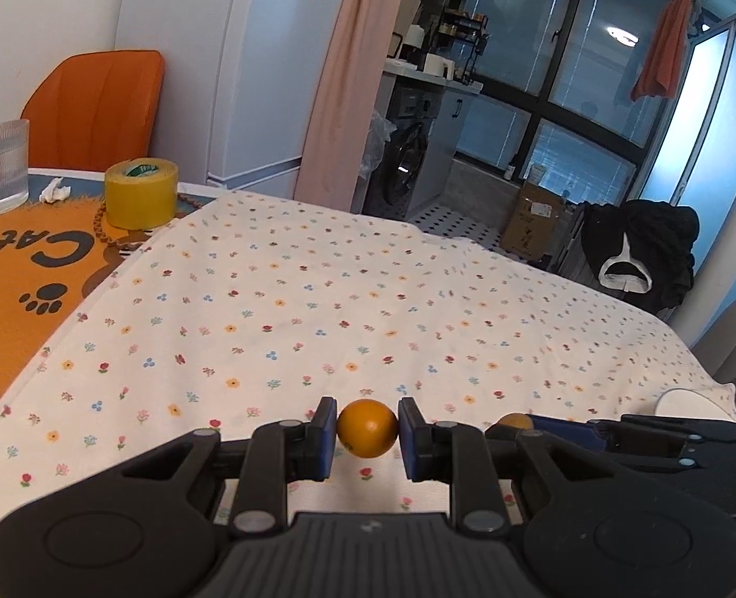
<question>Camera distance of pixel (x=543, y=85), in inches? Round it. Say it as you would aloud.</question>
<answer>eighty-six inches</answer>
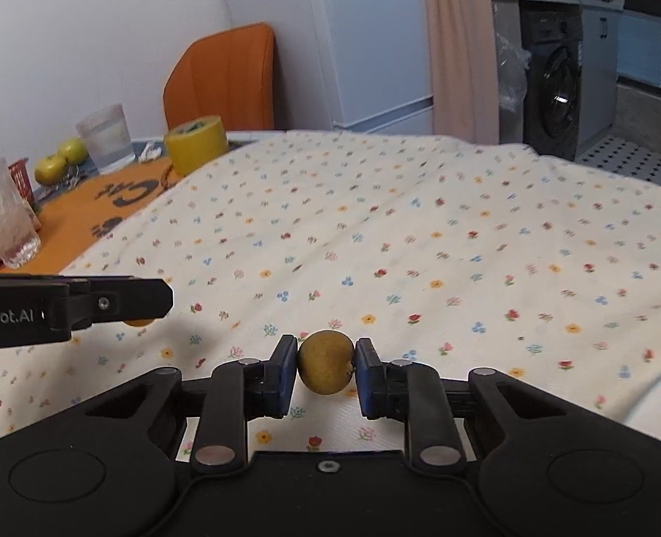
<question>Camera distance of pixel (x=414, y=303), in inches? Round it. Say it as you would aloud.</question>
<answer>nine inches</answer>
